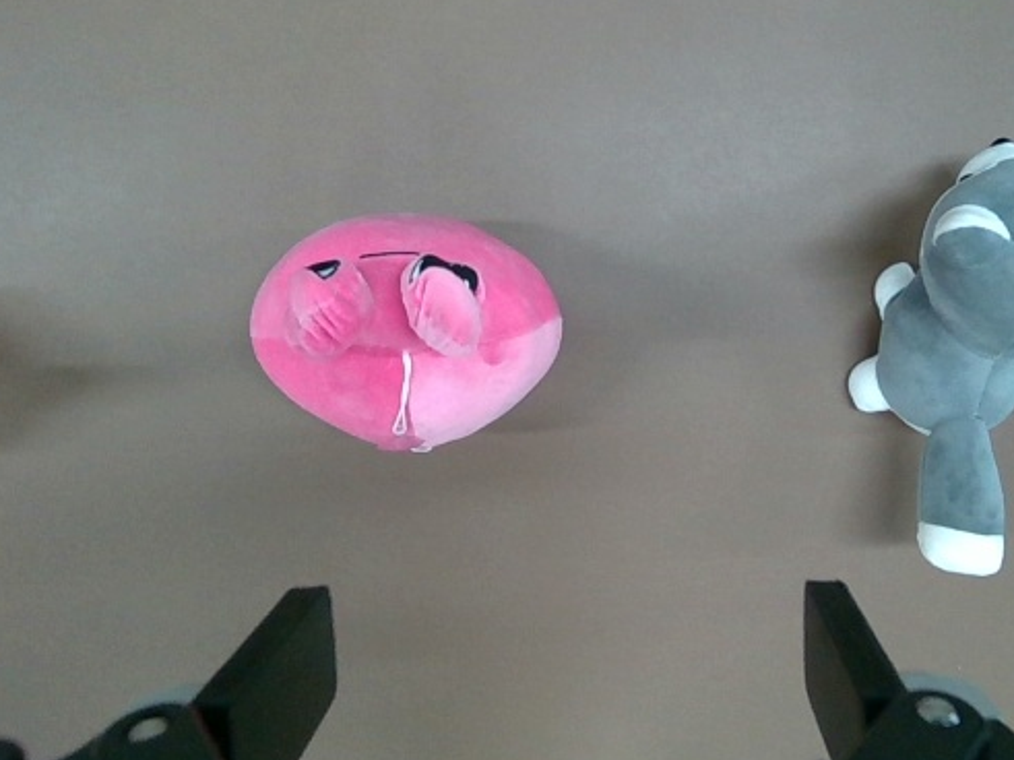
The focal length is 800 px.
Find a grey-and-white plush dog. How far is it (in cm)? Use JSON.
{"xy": [1000, 314], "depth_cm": 46.4}
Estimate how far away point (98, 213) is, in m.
0.570
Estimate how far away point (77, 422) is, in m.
0.585
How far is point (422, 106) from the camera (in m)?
0.573
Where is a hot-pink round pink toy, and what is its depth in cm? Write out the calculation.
Position in the image: (401, 335)
Edge pixels: (277, 263), (530, 389)
Size in pixels = √((530 − 277)² + (389 − 263)²) = 283 px
Physical size ≈ 16.6 cm
Depth = focal length × physical size ÷ size in pixels = 800 × 16.6 ÷ 283 = 46.9 cm
